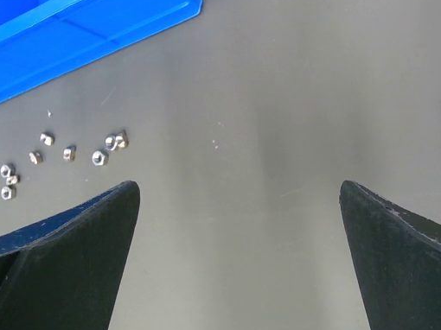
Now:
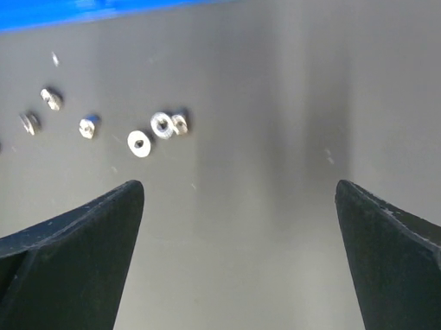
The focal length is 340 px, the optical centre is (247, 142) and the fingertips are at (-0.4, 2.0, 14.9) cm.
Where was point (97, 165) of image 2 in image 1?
[76, 179]
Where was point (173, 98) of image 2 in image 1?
[124, 121]
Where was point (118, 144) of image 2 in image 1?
[87, 162]
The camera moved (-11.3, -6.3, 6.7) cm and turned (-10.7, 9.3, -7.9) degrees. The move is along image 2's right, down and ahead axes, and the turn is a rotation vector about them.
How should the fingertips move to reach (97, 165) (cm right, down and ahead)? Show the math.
Same point in image 1: (76, 179)
Lens distortion: small
Corrected for the turn = (76, 179) rotated by (10.7, -9.3, 7.9) degrees = (0, 85)
Parallax in x = 0 − 97 = -97 px
Pixels from centre = 0 − 247 = -247 px
Depth = (focal length × move right − pixels from centre × move ahead) ÷ parallax = (340 × (-11.3) − (-247) × 6.7) ÷ (-97) = (-3842 − (-1654.9)) ÷ (-97) = -2187.1 ÷ (-97) = 22.5 cm
Right of the camera = (x − centre x) × depth ÷ focal length = (97 − 247) × 22.5 ÷ 340 = -9.9 cm
Down from the camera = (y − centre y) × depth ÷ focal length = (165 − 142) × 22.5 ÷ 340 = 1.5 cm
Offset = (right, down, depth) − fingertips = (-9.9, 1.5, 22.5) − (-0.4, 2.0, 14.9) = (-9.5, -0.5, 7.6) cm
Between the fingers? no
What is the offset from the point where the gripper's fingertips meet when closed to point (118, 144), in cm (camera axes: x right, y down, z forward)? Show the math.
Same point in image 1: (87, 162)
Lens distortion: small
Corrected for the turn = (87, 162) rotated by (10.7, -9.3, 7.9) degrees = (14, 68)
Parallax in x = 14 − 118 = -104 px
Pixels from centre = 14 − 247 = -233 px
Depth = (focal length × move right − pixels from centre × move ahead) ÷ parallax = (340 × (-11.3) − (-233) × 6.7) ÷ (-104) = (-3842 − (-1561.1)) ÷ (-104) = -2280.9 ÷ (-104) = 21.9 cm
Right of the camera = (x − centre x) × depth ÷ focal length = (118 − 247) × 21.9 ÷ 340 = -8.3 cm
Down from the camera = (y − centre y) × depth ÷ focal length = (144 − 142) × 21.9 ÷ 340 = 0.1 cm
Offset = (right, down, depth) − fingertips = (-8.3, 0.1, 21.9) − (-0.4, 2.0, 14.9) = (-7.9, -1.9, 7.0) cm
Between the fingers? no
